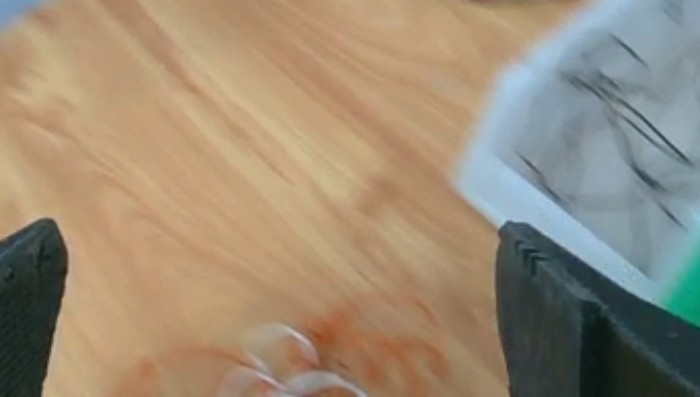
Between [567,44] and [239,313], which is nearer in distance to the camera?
[567,44]

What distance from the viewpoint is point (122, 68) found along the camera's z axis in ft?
1.96

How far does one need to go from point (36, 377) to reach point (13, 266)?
2.1 centimetres

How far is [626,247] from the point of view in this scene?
445mm

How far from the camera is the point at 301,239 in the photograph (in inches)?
19.50

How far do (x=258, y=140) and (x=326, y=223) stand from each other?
7.7 cm

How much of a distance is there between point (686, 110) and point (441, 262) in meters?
0.15

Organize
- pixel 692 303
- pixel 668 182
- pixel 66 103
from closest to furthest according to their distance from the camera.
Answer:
pixel 692 303 → pixel 668 182 → pixel 66 103

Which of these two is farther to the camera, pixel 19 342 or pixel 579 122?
pixel 579 122

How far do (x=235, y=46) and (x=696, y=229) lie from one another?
329 millimetres

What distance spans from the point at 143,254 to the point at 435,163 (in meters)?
0.18

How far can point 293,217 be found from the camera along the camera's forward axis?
1.659ft

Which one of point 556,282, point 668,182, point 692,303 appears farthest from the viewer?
point 668,182

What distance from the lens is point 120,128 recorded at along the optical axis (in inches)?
22.37

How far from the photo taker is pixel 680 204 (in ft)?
1.48

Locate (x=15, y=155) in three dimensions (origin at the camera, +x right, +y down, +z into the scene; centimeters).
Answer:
(-22.1, -2.9, 57.7)

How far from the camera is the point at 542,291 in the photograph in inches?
4.72

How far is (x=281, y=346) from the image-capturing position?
46.5 cm

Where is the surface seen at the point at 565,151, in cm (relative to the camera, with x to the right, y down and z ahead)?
(11.5, -2.6, 47.9)

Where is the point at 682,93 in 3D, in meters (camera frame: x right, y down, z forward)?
(0.174, -0.056, 0.468)

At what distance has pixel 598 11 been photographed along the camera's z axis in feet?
1.43

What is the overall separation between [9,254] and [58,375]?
1.267ft

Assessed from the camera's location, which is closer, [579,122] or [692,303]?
[692,303]
